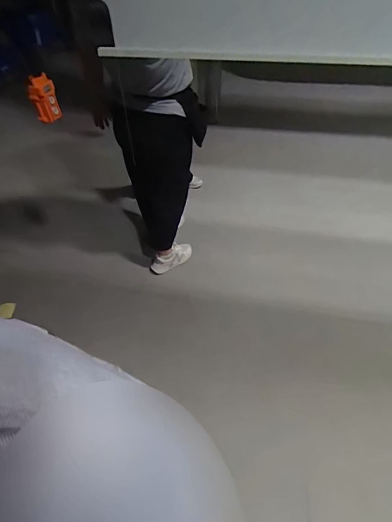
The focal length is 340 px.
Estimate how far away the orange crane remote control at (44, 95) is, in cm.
95.6
